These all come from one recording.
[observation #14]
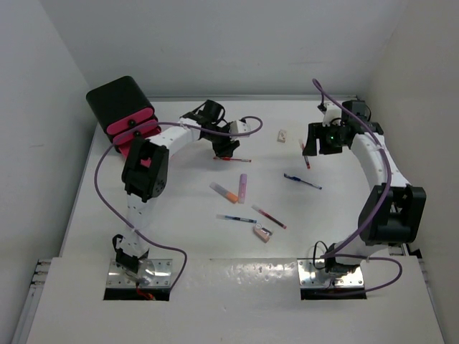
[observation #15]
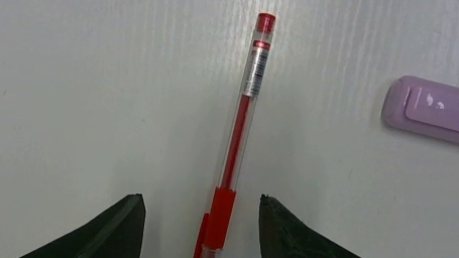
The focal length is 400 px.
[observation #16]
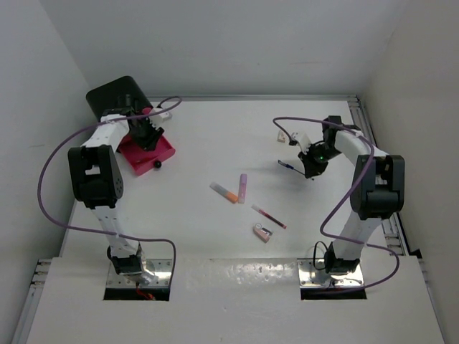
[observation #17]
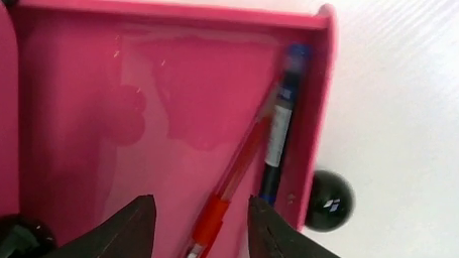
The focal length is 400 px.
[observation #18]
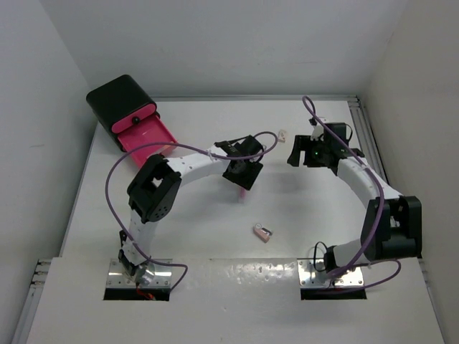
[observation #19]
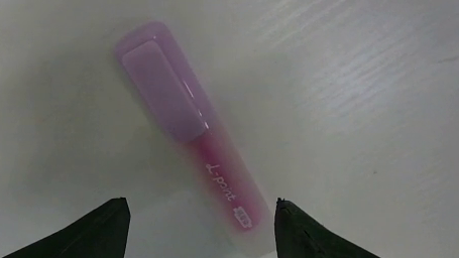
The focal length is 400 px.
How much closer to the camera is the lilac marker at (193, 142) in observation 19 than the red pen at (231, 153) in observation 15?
0.031 meters
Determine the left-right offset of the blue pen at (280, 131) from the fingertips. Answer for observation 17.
right: 0.038 meters
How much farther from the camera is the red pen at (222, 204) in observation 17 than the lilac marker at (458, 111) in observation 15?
0.045 meters
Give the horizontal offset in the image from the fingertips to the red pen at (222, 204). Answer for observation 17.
right: 0.011 meters
